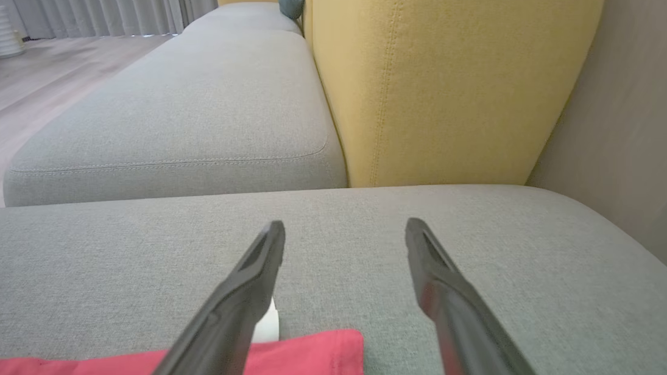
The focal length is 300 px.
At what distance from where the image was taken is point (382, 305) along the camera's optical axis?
0.21 m

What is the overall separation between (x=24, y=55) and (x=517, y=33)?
3.59 m

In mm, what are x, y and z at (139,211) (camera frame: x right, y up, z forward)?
(-205, -25, 318)

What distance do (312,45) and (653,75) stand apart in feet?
3.41

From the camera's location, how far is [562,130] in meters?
0.46

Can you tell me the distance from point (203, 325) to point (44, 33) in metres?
4.36

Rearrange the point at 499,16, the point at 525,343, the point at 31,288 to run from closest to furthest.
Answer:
the point at 525,343, the point at 31,288, the point at 499,16

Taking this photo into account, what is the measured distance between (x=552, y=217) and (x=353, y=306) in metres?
0.27

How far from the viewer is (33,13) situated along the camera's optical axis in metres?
2.87

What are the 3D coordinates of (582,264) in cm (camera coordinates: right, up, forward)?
(23.2, -7.1, 26.5)

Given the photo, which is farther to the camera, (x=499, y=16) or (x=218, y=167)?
(x=218, y=167)

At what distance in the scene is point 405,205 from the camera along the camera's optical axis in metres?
0.34

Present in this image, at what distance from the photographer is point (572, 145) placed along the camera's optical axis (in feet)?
1.46

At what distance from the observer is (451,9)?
1.122 ft

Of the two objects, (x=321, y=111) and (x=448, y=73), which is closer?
(x=448, y=73)

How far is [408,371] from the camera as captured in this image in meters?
0.18

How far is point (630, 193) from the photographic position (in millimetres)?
369

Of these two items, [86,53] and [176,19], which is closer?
[86,53]

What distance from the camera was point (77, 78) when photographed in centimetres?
192.6

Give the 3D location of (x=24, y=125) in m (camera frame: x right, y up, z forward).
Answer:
(-1.409, 0.287, 1.358)

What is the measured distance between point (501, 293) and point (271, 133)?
1.360 feet

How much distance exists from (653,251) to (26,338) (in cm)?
62.8

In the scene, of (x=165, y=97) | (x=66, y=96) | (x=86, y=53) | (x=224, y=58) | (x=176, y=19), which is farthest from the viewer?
(x=176, y=19)
